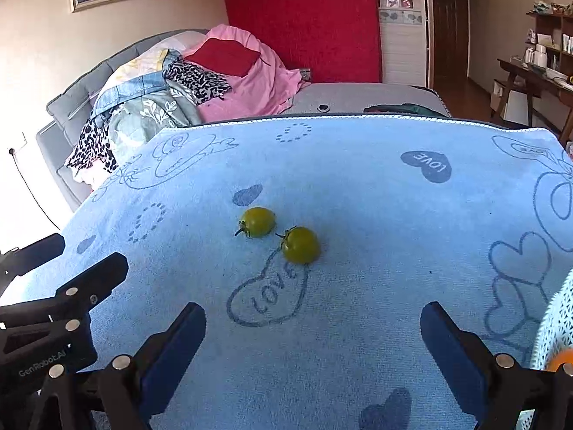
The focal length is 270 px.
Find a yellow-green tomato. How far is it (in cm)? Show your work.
Pixel: (300, 242)
Edges: (293, 227), (306, 263)
Span in the image = √((306 - 293)² + (263 - 227)²) = 38 px
Actual span ≈ 3.1 cm
Distance = focal length × actual span / span in the image = 270 × 3.1 / 38 = 22.0 cm
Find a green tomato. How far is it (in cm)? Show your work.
Pixel: (256, 222)
Edges: (241, 220), (274, 225)
Span in the image = √((274 - 241)² + (225 - 220)²) = 33 px
Actual span ≈ 3.1 cm
Distance = focal length × actual span / span in the image = 270 × 3.1 / 33 = 25.4 cm
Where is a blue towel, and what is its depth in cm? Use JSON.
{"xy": [312, 392], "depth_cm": 14.7}
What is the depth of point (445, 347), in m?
0.082
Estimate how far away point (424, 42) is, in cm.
240.8
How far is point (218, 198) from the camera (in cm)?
29.6
